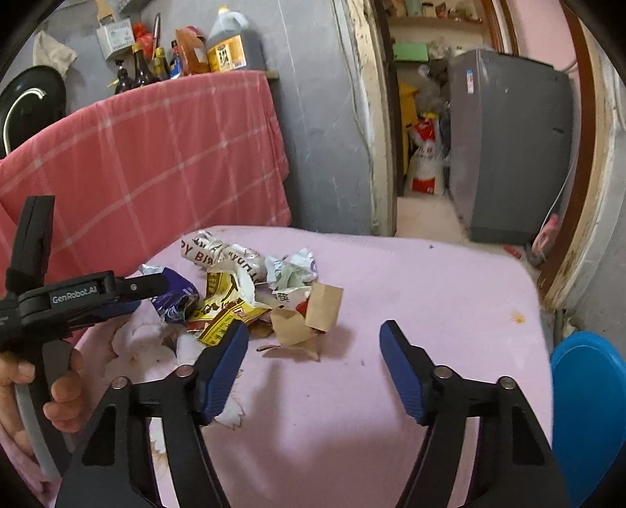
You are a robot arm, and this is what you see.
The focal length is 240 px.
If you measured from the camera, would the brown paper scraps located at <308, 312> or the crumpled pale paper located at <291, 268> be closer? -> Should be the brown paper scraps.
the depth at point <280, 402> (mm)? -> 127mm or so.
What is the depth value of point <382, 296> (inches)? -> I'd say 7.1in.
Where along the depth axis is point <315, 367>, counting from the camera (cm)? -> Looks like 14.4cm.
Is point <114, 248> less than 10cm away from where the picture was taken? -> No
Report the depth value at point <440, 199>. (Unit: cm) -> Its depth is about 128.4cm.
